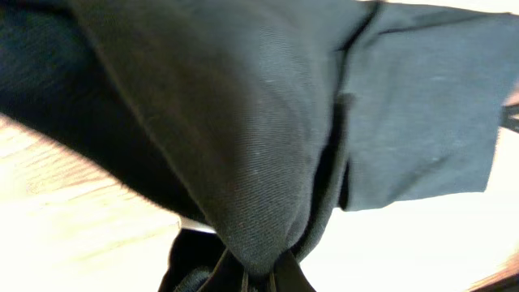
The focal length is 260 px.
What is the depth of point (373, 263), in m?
0.34
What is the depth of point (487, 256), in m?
0.39
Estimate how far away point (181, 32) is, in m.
0.18
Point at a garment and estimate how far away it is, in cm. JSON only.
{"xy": [393, 75], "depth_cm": 24.9}
